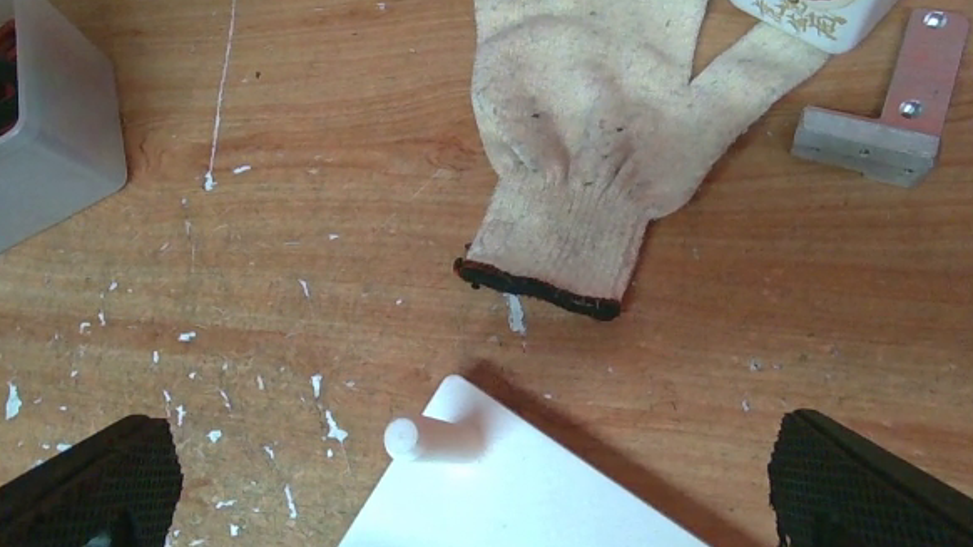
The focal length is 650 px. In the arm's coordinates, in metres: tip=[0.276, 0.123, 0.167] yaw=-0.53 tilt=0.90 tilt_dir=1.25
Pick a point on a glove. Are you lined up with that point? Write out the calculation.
Glove: pixel (599, 106)
Going straight down, the gripper lands at: (583, 472)
Gap right in the picture ≈ 0.015 m
Gap up in the picture ≈ 0.142 m
Picture right, in the arm's axes = (cos(yaw), sin(yaw)) = (cos(-0.53), sin(-0.53)) = (0.863, -0.506)
Picture up, in the arm's axes = (-sin(yaw), cos(yaw)) = (0.506, 0.863)
Move = gap right × picture right + gap up × picture up = 0.015 × (0.863, -0.506) + 0.142 × (0.506, 0.863) = (0.085, 0.115) m
New position = tip + move = (0.276, 0.123) + (0.085, 0.115) = (0.361, 0.238) m
Length of the move = √(0.085² + 0.115²) = 0.143 m
Lined up (within 0.02 m)? 0.143 ≥ 0.02, so no
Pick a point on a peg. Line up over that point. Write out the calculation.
Peg: pixel (403, 437)
Going straight down, the gripper lands at: (583, 472)
Gap right in the picture ≈ -0.043 m
Gap up in the picture ≈ 0.007 m
Picture right, in the arm's axes = (cos(yaw), sin(yaw)) = (cos(-0.53), sin(-0.53)) = (0.863, -0.506)
Picture up, in the arm's axes = (-sin(yaw), cos(yaw)) = (0.506, 0.863)
Move = gap right × picture right + gap up × picture up = -0.043 × (0.863, -0.506) + 0.007 × (0.506, 0.863) = (-0.034, 0.028) m
New position = tip + move = (0.276, 0.123) + (-0.034, 0.028) = (0.242, 0.151) m
Length of the move = √((-0.034)² + 0.028²) = 0.044 m
Lined up to begin with (within 0.02 m)? 0.044 ≥ 0.02, so no
